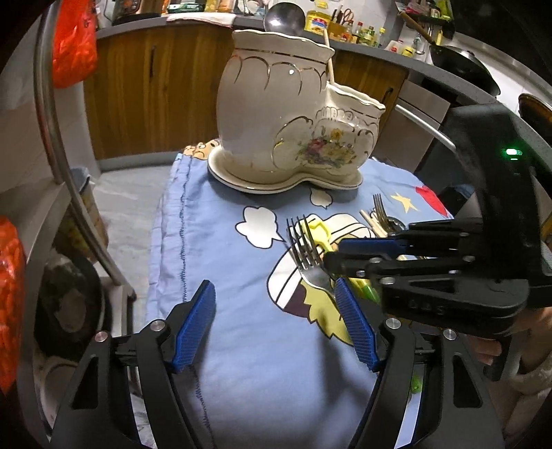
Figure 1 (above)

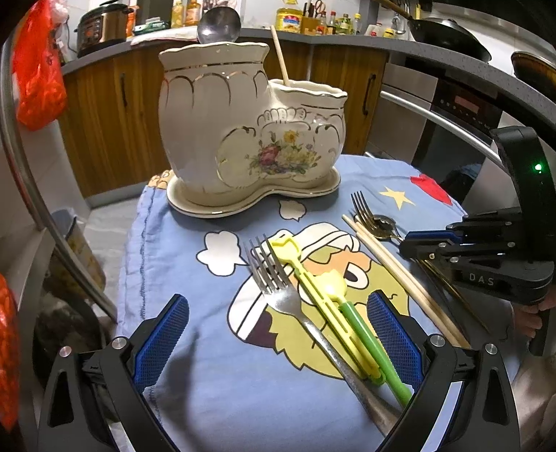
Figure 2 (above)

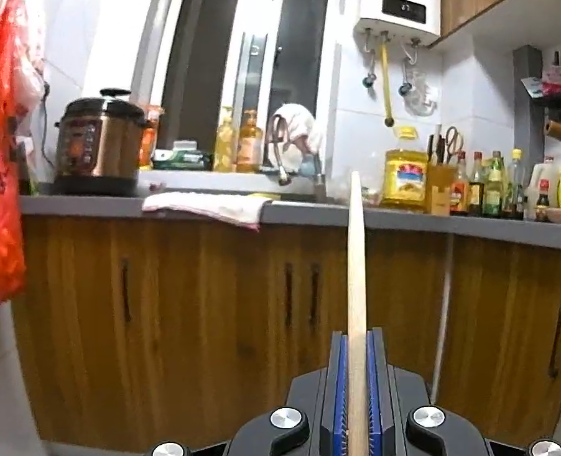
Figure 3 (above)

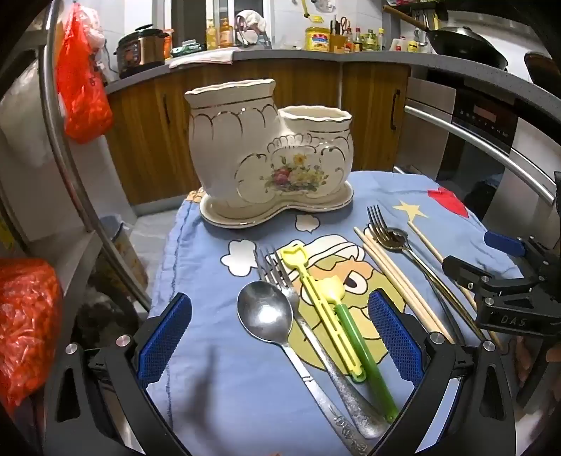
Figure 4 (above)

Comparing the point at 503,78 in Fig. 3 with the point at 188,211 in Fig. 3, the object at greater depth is the point at 503,78 in Fig. 3.
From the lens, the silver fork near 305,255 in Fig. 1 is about 6.9 inches away.
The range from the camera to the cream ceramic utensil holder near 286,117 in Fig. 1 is 5.5 inches.
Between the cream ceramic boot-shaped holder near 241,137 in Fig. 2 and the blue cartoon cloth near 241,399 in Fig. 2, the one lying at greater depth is the cream ceramic boot-shaped holder.
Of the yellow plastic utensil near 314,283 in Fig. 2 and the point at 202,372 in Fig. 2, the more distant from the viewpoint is the yellow plastic utensil near 314,283 in Fig. 2.
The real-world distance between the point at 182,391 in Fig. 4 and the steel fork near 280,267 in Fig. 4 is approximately 5.4 inches.
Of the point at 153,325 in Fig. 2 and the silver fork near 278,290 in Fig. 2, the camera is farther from the silver fork near 278,290 in Fig. 2.
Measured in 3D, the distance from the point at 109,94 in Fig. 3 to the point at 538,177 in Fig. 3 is 56.3 inches.
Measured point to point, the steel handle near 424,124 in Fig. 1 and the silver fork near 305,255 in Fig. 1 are 21.7 inches apart.
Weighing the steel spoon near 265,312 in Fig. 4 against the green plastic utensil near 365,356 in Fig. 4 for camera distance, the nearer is the green plastic utensil.
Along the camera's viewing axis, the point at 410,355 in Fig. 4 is 2.4 inches out.
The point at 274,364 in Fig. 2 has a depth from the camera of 4.6 inches.
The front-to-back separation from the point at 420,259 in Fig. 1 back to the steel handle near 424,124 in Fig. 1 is 12.8 inches.
